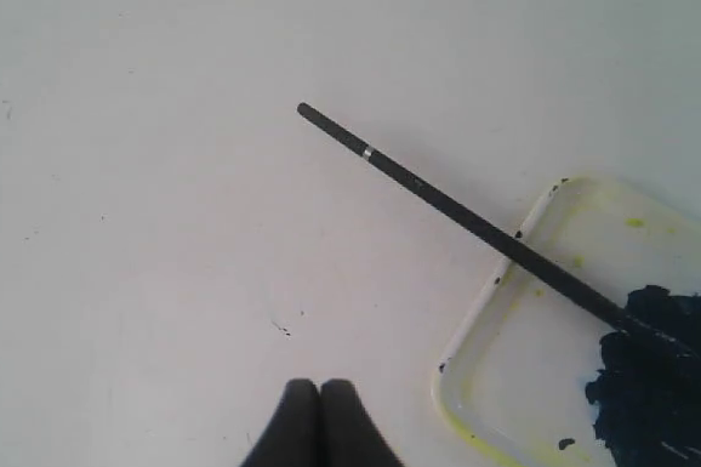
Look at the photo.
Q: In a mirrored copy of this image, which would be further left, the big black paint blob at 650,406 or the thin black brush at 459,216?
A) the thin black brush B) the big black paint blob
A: B
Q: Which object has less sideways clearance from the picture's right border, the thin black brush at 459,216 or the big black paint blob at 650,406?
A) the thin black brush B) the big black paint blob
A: B
